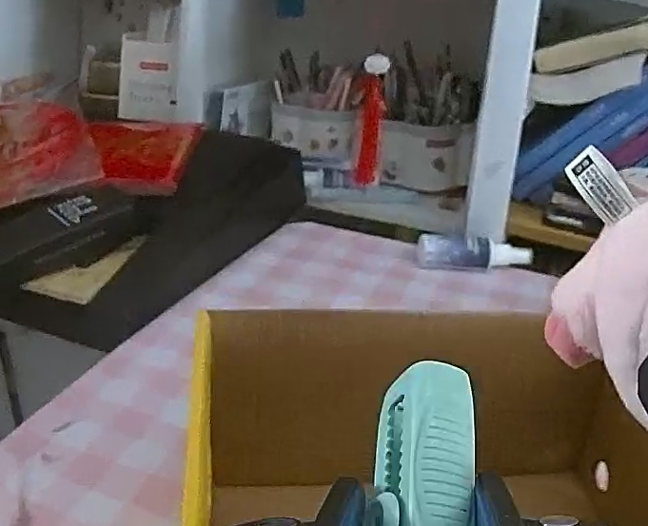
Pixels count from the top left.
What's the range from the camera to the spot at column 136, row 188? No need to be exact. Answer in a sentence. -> The spot at column 136, row 188 sits about 69 cm away.
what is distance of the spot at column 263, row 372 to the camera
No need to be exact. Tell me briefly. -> About 36 cm.
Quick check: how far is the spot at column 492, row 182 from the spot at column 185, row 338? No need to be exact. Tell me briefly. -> Best guess: 35 cm.
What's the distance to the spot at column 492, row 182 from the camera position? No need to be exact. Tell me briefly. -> About 70 cm from the camera.
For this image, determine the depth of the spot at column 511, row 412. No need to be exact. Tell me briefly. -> Around 38 cm.
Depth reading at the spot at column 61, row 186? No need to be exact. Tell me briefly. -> 69 cm from the camera.
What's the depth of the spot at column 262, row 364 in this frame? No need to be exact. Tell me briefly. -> Approximately 36 cm.
